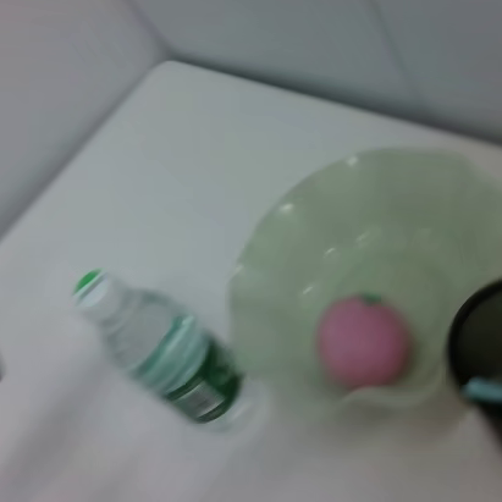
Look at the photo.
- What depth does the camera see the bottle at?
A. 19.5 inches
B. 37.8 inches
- A
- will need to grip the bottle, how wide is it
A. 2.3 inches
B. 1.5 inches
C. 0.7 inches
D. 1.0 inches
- A
